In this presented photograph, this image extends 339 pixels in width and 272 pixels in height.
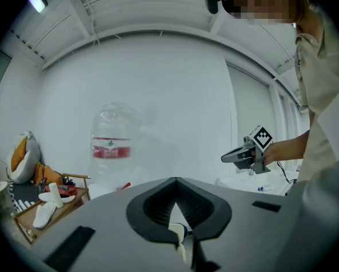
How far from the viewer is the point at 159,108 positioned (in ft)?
2.558

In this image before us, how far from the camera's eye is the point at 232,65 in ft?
3.564

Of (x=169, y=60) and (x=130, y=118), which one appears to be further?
(x=169, y=60)

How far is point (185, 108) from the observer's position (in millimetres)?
796

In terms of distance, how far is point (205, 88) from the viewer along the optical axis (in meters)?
0.827

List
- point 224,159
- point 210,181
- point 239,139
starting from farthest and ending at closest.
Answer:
point 239,139 → point 210,181 → point 224,159

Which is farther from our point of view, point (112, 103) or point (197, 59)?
point (197, 59)

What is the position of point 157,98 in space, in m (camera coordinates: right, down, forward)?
(-0.112, -0.357, 0.785)

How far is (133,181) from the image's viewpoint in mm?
719

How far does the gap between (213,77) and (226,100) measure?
32.9 centimetres

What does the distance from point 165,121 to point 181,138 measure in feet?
0.692

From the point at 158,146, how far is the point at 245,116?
134.3 centimetres

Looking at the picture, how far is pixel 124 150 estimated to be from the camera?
0.436 m

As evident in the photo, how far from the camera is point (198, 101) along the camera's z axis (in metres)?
0.810

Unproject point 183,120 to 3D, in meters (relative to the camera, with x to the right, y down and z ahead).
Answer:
(0.128, -0.145, 0.787)

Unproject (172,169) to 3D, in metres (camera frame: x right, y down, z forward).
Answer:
(0.024, 0.307, 0.753)

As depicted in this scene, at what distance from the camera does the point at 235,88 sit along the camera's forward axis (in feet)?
3.426

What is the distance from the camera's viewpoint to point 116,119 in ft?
1.344

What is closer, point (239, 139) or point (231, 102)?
point (231, 102)

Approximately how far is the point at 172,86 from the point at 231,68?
132.5 centimetres

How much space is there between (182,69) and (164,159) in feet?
3.238

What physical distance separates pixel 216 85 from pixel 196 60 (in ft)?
1.444

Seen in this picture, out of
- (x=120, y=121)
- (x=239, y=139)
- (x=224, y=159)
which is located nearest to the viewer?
(x=224, y=159)
